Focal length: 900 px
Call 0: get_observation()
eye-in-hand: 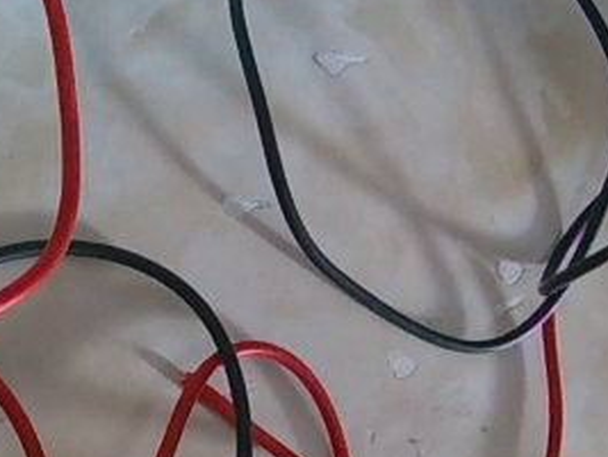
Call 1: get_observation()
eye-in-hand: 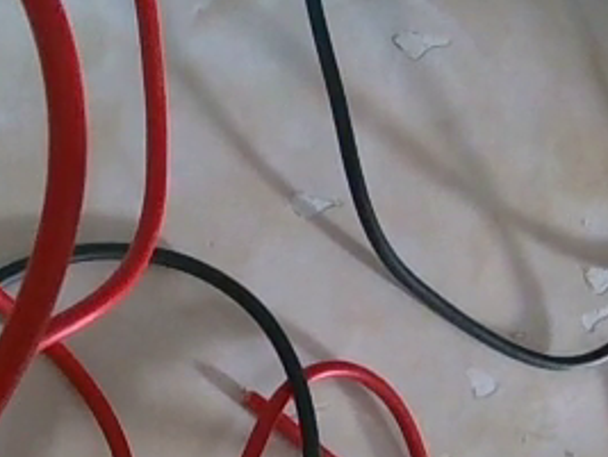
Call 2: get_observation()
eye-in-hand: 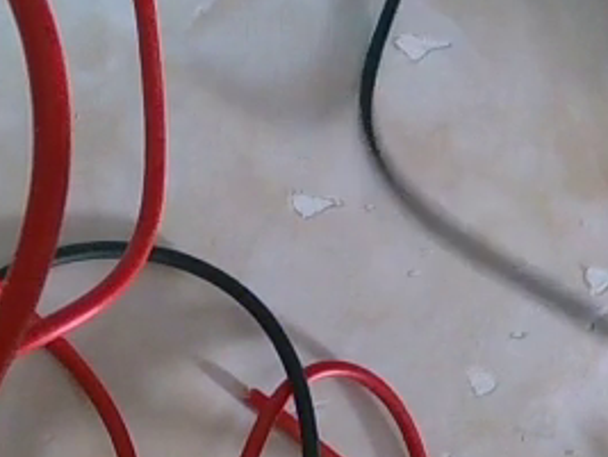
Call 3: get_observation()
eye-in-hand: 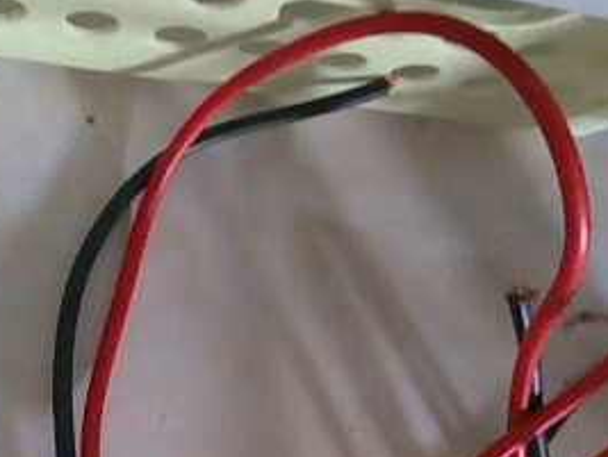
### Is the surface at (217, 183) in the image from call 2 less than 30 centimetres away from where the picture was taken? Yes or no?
yes

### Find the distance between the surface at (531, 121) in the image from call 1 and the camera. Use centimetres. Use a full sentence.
The range from the camera to the surface at (531, 121) in the image from call 1 is 22.8 centimetres.

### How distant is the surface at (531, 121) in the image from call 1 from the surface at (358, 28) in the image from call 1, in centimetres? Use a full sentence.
Going straight from the surface at (358, 28) in the image from call 1 to the surface at (531, 121) in the image from call 1 covers 5.2 centimetres.

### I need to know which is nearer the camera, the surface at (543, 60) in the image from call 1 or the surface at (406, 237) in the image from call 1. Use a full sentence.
Looking at the surface at (543, 60) in the image from call 1 and the surface at (406, 237) in the image from call 1, what sits nearer the lens is the surface at (406, 237) in the image from call 1.

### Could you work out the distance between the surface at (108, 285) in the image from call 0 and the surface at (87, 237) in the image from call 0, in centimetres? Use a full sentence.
Between the surface at (108, 285) in the image from call 0 and the surface at (87, 237) in the image from call 0, the distance is 1.1 centimetres.

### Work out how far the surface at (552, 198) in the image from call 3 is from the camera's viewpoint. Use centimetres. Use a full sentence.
Judging by eye, the surface at (552, 198) in the image from call 3 is 20.4 centimetres from the camera.

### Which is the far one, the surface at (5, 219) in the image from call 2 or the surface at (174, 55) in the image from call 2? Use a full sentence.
Measured from the camera, the farther of the surface at (5, 219) in the image from call 2 and the surface at (174, 55) in the image from call 2 is the surface at (174, 55) in the image from call 2.

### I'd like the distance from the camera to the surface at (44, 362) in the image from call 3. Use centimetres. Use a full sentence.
The photo places the surface at (44, 362) in the image from call 3 at a depth of 14.4 centimetres.

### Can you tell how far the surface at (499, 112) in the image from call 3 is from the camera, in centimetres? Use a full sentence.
The estimated depth of the surface at (499, 112) in the image from call 3 from the camera is 18.9 centimetres.

